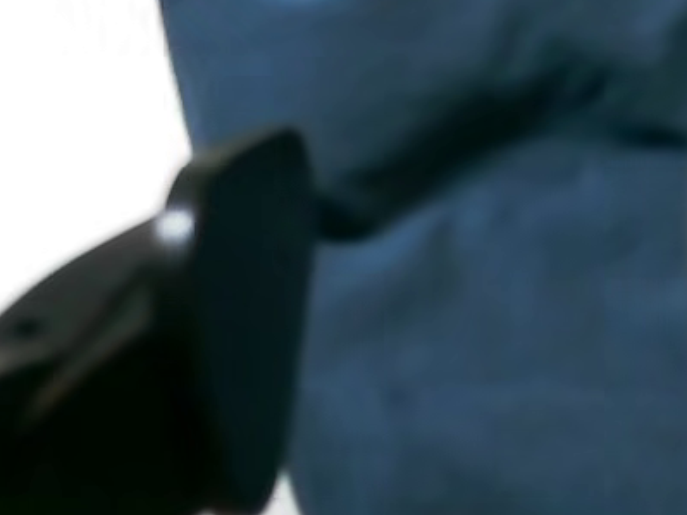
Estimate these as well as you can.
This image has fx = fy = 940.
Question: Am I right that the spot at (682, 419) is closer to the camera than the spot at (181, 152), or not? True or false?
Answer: true

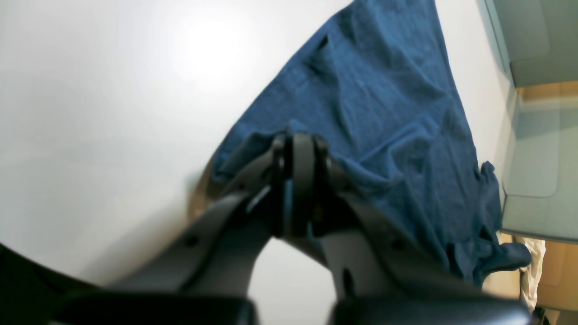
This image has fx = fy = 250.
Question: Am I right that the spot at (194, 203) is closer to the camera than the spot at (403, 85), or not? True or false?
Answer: true

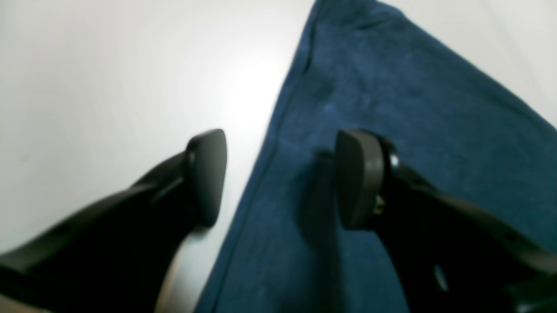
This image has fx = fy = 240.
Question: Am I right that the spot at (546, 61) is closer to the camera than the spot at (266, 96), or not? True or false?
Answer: false

